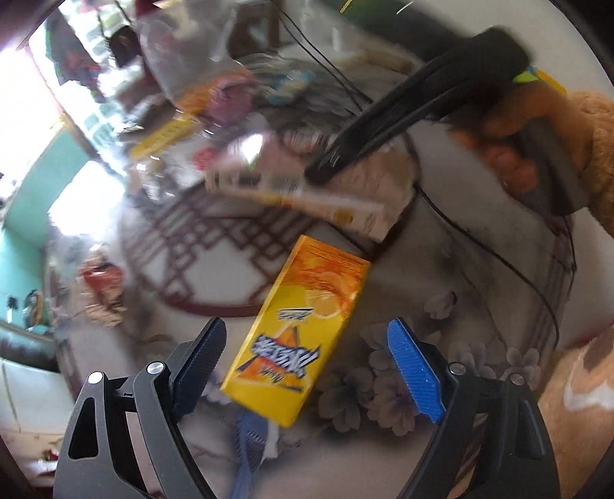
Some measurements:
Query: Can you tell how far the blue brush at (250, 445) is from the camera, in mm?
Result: Roughly 157 millimetres
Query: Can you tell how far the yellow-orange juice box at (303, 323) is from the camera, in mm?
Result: Roughly 162 millimetres
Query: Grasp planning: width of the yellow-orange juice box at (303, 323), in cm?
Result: Roughly 5.9 centimetres
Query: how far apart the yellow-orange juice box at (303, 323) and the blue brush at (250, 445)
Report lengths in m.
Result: Roughly 0.131 metres
